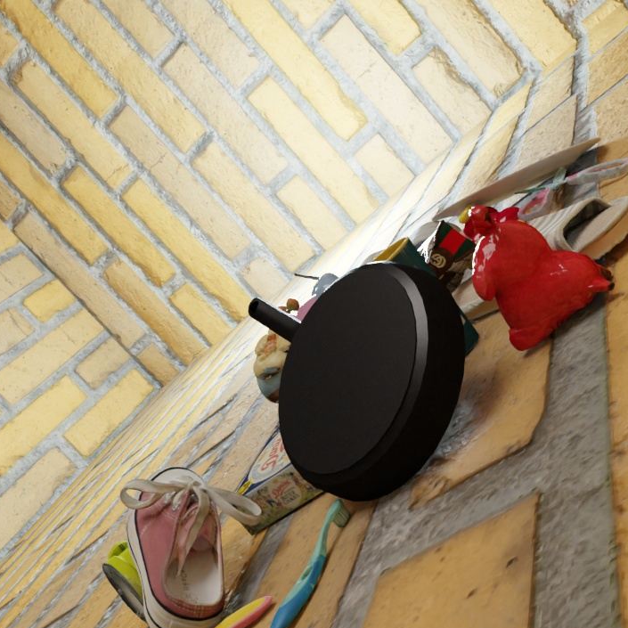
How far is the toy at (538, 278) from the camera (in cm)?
65.4
